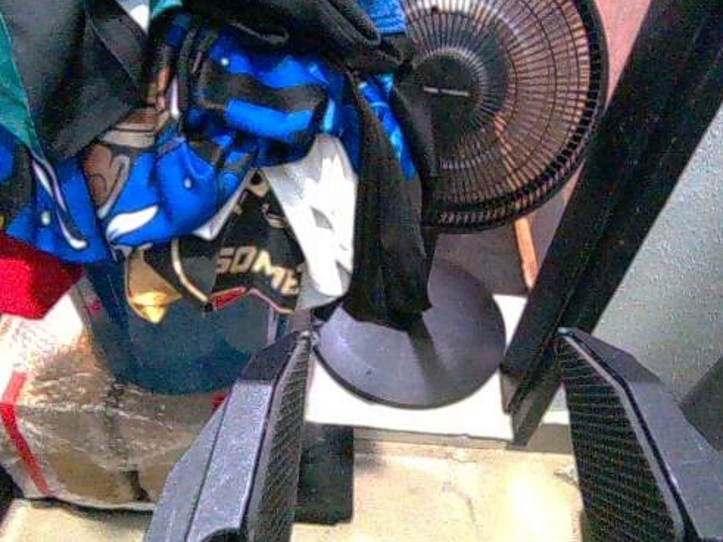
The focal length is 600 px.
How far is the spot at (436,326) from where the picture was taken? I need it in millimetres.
About 972 mm.
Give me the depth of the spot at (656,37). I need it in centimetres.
53.7 cm.
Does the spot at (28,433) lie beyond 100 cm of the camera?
no
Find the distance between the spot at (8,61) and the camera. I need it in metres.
The depth is 0.307 m.
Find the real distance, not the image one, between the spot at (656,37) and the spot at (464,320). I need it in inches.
The distance is about 21.4 in.
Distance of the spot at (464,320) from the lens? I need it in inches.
Roughly 38.7 in.
